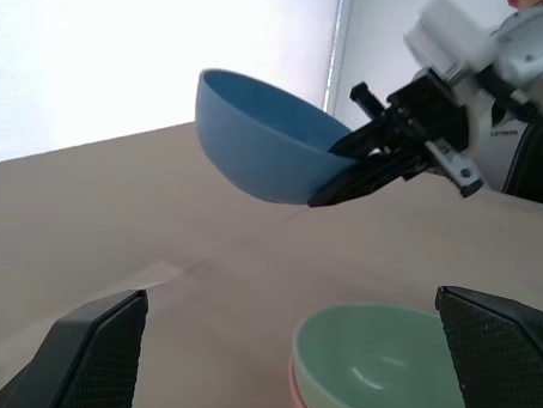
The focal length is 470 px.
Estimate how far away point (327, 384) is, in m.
0.295
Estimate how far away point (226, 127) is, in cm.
29.0
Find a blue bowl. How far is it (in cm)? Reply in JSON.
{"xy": [264, 138], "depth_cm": 28.1}
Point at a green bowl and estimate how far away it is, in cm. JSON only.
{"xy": [376, 377], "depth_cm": 31.7}
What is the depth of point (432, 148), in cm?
28.2
